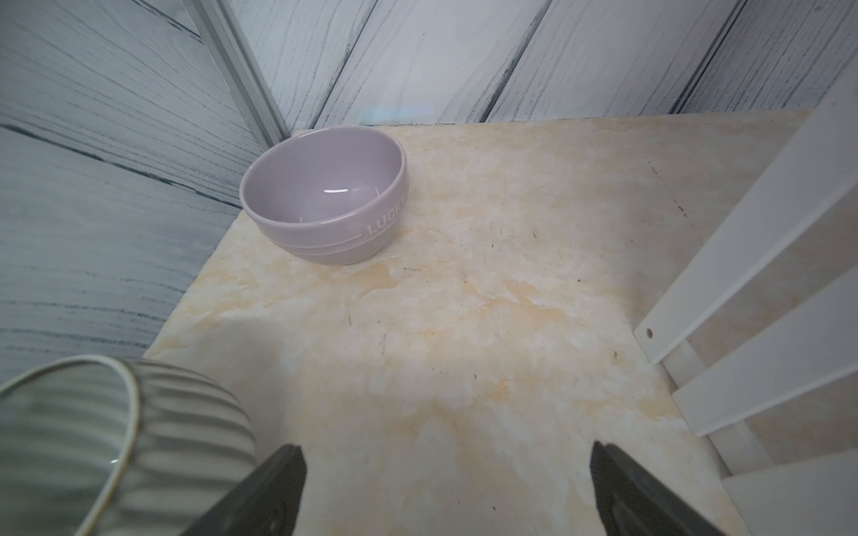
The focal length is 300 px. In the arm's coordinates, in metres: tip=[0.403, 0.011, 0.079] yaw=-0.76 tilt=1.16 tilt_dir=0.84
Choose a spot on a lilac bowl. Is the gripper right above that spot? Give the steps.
Lilac bowl: pixel (323, 192)
Going straight down, the gripper lands at: (446, 485)
Offset right in the image ≈ -0.101 m
Offset up in the image ≈ 0.198 m
Image right, in the arm's axes = (cos(yaw), sin(yaw)) = (cos(-0.76), sin(-0.76)) = (0.725, -0.689)
Image up, in the arm's axes = (-sin(yaw), cos(yaw)) = (0.689, 0.725)
Move = offset right * image right + offset up * image up = -0.101 * (0.725, -0.689) + 0.198 * (0.689, 0.725) = (0.063, 0.213) m
New position = tip + move = (0.403, 0.011) + (0.063, 0.213) = (0.466, 0.224) m
Distance to move = sqrt(0.063^2 + 0.213^2) = 0.222 m
Lined up (within 0.02 m)? 0.222 >= 0.02, so no
